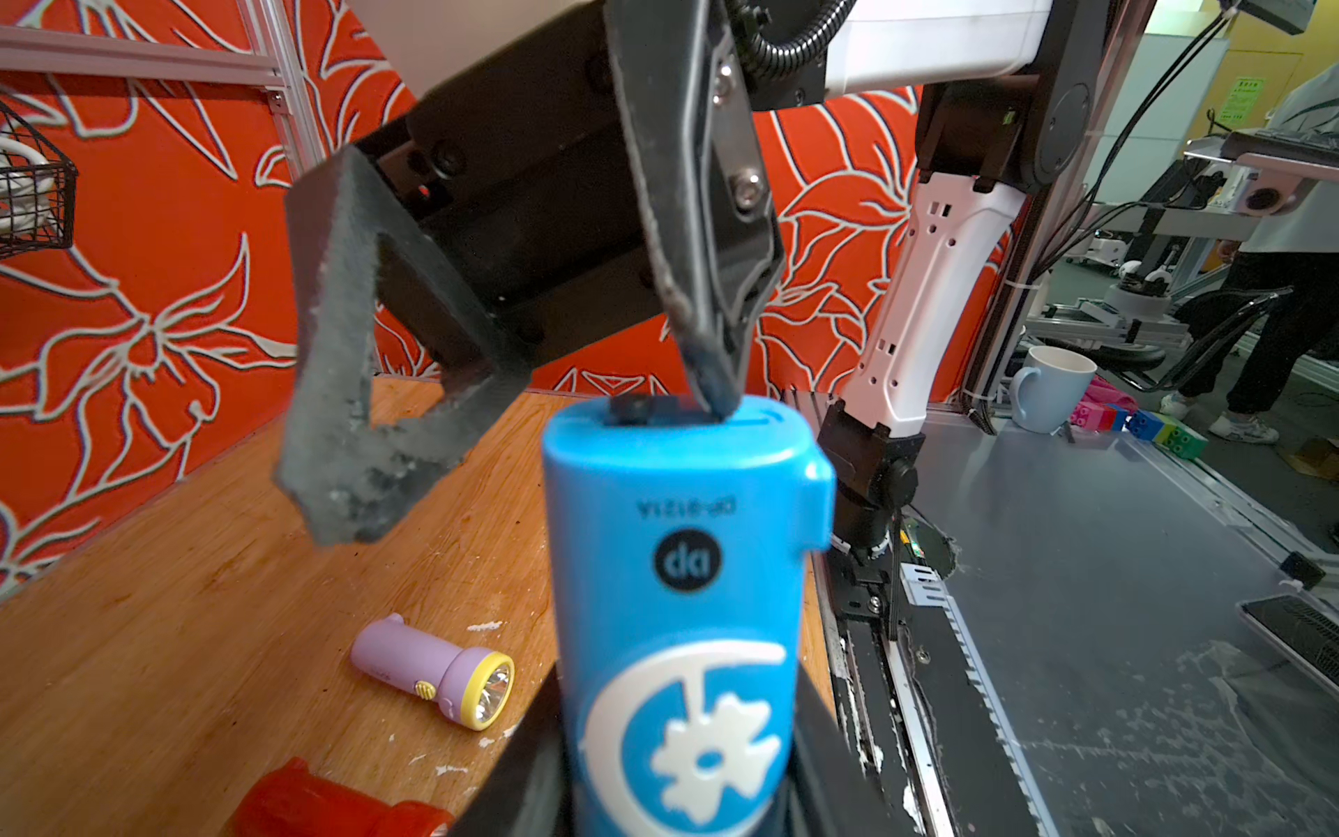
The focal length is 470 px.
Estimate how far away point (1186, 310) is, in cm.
102.1
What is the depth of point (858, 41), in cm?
23.2
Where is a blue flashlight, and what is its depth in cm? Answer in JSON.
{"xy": [681, 579], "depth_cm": 5.8}
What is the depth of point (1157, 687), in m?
0.380
